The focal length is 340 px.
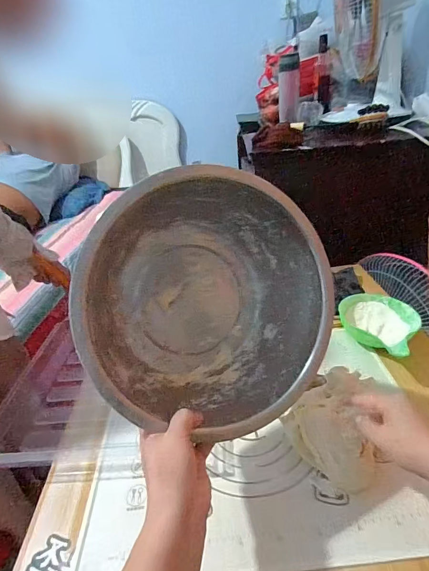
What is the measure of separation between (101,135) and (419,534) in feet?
7.271

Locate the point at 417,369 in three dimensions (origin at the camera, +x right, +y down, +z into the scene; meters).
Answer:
(0.362, 0.149, 0.606)

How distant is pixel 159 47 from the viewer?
1.901m

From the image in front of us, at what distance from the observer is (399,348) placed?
575mm

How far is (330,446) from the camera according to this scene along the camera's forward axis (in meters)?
0.448

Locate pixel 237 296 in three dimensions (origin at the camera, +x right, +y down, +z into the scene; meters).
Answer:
(0.034, 0.016, 0.503)

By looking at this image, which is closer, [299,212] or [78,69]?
[299,212]

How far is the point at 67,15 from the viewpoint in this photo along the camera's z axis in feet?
5.536

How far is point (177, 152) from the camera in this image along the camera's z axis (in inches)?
87.85

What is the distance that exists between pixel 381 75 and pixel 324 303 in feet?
3.752

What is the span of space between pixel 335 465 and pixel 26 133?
192.5 cm

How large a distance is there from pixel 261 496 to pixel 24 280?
0.730m

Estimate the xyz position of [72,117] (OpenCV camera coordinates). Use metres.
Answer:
(-0.810, -0.960, 1.939)

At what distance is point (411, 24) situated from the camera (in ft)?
4.002

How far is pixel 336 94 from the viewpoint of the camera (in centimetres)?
136.4

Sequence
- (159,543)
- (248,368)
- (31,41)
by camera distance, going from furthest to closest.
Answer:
(31,41) > (248,368) > (159,543)

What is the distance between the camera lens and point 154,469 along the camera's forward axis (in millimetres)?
307

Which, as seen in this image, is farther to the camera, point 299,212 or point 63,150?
point 63,150

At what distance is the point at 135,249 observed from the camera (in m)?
0.453

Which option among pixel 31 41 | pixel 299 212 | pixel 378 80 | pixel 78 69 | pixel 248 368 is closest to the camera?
pixel 299 212

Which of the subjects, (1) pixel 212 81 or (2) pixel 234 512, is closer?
(2) pixel 234 512

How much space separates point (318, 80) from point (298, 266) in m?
1.268

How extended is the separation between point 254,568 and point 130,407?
0.245 m
